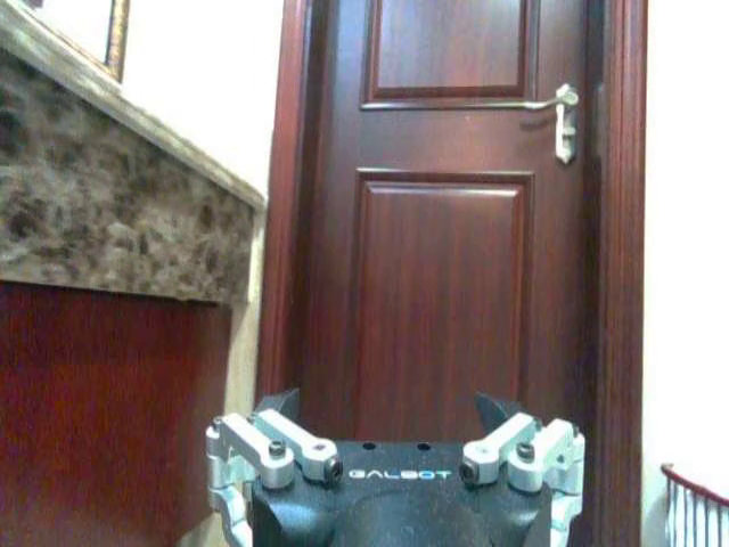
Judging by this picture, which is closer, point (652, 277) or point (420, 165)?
point (652, 277)

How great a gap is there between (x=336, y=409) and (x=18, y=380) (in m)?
0.616

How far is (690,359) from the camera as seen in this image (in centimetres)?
71.4

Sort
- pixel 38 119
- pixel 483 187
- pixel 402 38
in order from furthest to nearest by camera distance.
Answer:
pixel 402 38 → pixel 483 187 → pixel 38 119

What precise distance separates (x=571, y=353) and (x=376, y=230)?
20.09 inches

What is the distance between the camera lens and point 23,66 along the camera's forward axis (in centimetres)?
39.2

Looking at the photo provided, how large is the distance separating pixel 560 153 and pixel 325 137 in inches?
23.34

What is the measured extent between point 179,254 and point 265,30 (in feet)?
1.808

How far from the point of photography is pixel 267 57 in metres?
0.933

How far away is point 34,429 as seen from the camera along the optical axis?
449mm

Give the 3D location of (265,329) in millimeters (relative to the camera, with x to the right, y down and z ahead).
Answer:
(-245, 91, 846)

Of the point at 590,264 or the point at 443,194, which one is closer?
the point at 590,264

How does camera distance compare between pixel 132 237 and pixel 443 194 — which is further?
pixel 443 194

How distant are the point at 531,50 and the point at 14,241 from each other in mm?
1025

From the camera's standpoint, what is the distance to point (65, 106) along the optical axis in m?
0.435

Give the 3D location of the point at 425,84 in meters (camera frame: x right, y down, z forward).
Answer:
(0.140, -0.377, 0.955)

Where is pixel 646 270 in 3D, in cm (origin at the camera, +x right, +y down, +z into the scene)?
(55.7, -1.0, 74.0)

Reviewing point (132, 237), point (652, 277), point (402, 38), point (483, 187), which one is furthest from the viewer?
point (402, 38)

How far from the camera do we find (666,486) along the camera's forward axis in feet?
2.236

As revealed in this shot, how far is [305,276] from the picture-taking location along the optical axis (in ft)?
3.059

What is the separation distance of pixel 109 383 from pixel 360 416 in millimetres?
539

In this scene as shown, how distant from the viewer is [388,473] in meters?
0.124

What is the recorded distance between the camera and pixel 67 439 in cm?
49.0
